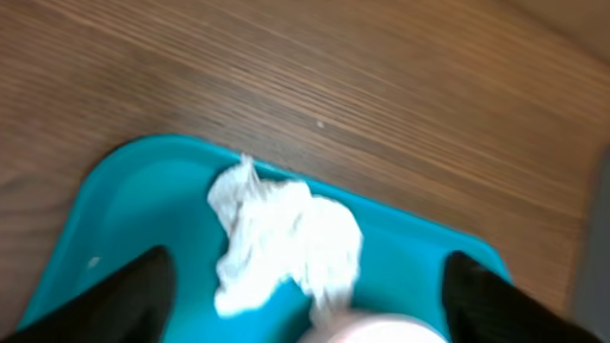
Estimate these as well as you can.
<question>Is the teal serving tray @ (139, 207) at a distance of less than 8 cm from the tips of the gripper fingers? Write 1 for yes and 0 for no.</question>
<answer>0</answer>
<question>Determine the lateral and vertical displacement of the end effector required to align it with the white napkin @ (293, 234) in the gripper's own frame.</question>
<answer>left by 1.0 cm; down by 8.6 cm</answer>
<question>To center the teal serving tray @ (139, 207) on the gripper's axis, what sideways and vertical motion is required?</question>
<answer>left by 9.7 cm; down by 6.5 cm</answer>
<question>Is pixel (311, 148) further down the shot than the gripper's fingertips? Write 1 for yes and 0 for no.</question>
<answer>0</answer>
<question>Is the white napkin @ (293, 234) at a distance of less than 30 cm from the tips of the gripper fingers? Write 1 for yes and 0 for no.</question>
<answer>1</answer>
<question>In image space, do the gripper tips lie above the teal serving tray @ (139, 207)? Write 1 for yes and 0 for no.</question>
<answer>0</answer>
